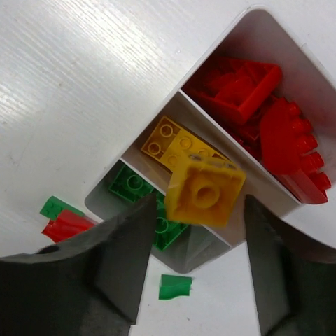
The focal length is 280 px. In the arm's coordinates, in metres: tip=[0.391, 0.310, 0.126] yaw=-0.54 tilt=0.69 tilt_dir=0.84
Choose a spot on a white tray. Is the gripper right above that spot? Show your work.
White tray: pixel (333, 105)
Spot straight below the gripper: (199, 200)
Error right in the picture ≈ 0.065 m
Error up in the picture ≈ 0.051 m
Picture right, in the arm's axes = (cos(yaw), sin(yaw)) = (cos(-0.54), sin(-0.54)) = (0.858, -0.514)
Picture up, in the arm's axes = (-sin(yaw), cos(yaw)) = (0.514, 0.858)
Move = error right × picture right + error up × picture up = 0.065 × (0.858, -0.514) + 0.051 × (0.514, 0.858) = (0.082, 0.010) m
Target = tip + move = (0.391, 0.310) + (0.082, 0.010) = (0.473, 0.320) m
Distance to move = √(0.082² + 0.010²) = 0.083 m
Lined up (within 0.02 m)? 0.083 ≥ 0.02, so no
